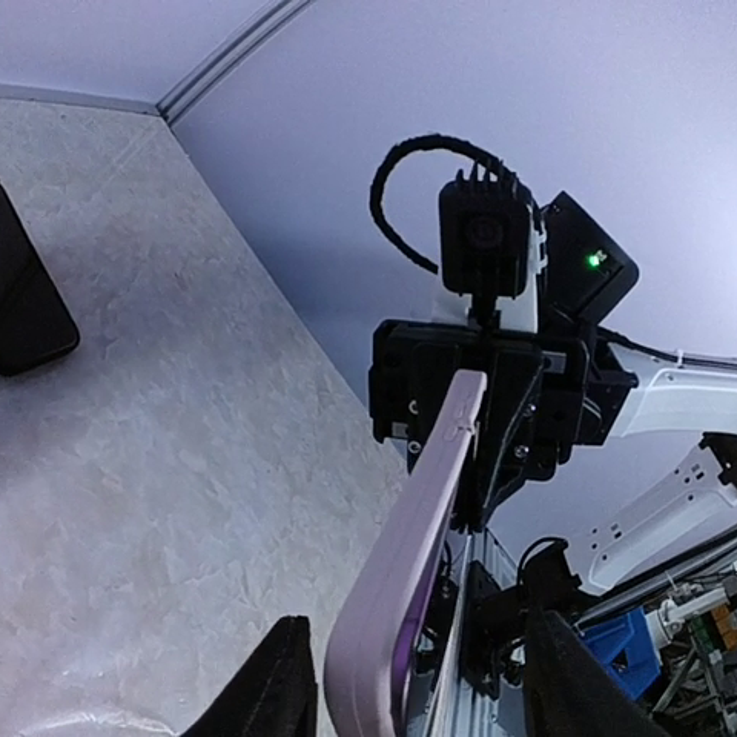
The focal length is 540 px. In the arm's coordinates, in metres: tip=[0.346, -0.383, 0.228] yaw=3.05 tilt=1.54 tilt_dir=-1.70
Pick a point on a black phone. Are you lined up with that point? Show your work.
Black phone: pixel (13, 306)
Going straight down, the gripper lands: below the picture
Gap right in the picture: about -0.148 m
Gap up in the picture: about 0.203 m
Picture right, in the arm's axes = (cos(yaw), sin(yaw)) = (cos(3.05), sin(3.05)) = (-0.996, 0.091)
Picture up, in the arm's axes = (-sin(yaw), cos(yaw)) = (-0.091, -0.996)
Move = gap right * picture right + gap up * picture up = -0.148 * (-0.996, 0.091) + 0.203 * (-0.091, -0.996) = (0.129, -0.216) m
Goal = tip + move = (0.346, -0.383) + (0.129, -0.216) = (0.475, -0.599) m
Distance to move = sqrt(0.129^2 + (-0.216)^2) = 0.252 m
Lined up (within 0.02 m)? 0.252 >= 0.02, so no
